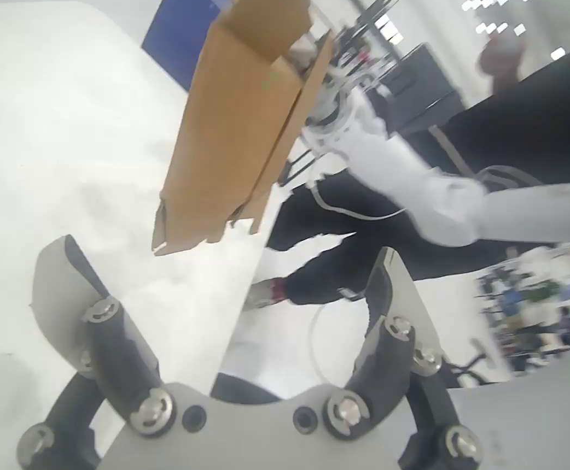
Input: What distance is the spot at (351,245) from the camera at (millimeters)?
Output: 922 millimeters
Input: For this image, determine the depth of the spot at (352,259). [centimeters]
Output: 90.8 centimeters
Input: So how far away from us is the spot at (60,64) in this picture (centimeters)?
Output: 35.5 centimeters
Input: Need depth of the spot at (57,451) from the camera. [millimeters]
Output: 54 millimeters
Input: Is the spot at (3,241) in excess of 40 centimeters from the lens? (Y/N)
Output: N
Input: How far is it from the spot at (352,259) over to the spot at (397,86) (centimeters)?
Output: 124.9 centimeters
